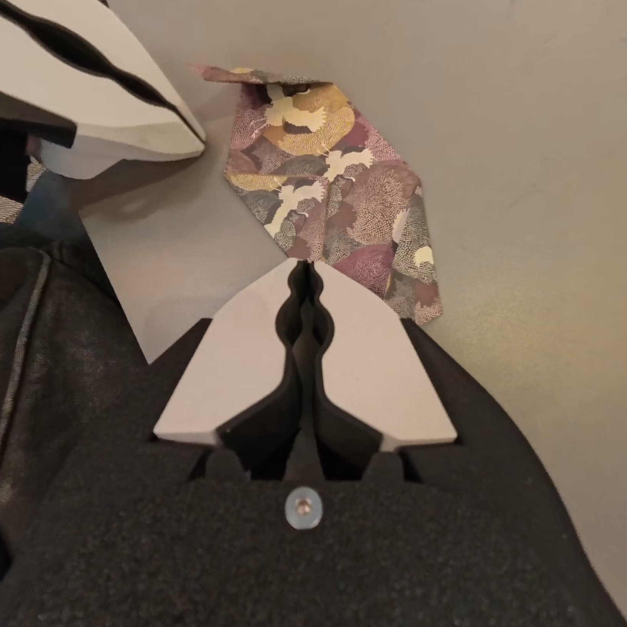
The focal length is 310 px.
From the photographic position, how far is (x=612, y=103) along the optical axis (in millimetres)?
134

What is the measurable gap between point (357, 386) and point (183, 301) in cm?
10.9

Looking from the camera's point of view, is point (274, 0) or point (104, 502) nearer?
point (104, 502)

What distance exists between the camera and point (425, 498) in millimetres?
53

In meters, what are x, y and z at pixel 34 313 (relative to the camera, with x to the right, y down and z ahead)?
(-0.159, -0.001, 0.173)

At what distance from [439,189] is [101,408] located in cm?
21.4

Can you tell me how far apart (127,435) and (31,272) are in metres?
0.182

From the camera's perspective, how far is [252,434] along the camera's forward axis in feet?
0.223

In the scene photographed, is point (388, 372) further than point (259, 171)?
No

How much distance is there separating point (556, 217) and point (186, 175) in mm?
174

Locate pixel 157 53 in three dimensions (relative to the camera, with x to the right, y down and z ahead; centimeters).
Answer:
(-8.7, -14.4, 16.0)

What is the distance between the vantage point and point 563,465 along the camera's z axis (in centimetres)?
13.0

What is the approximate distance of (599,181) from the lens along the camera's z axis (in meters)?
0.133

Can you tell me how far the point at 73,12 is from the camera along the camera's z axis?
10.5 cm

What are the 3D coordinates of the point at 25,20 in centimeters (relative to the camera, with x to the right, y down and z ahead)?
(-9.8, -10.0, 9.6)

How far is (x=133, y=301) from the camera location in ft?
0.506

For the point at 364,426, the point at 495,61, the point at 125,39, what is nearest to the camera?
the point at 364,426

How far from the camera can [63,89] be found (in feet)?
0.331

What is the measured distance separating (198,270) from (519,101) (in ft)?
0.559

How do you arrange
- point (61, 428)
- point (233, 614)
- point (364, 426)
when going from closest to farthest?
1. point (233, 614)
2. point (364, 426)
3. point (61, 428)

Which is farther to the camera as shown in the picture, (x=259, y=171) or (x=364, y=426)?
(x=259, y=171)

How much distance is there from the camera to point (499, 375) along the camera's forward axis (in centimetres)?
13.4

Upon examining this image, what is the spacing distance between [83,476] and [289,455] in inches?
3.79
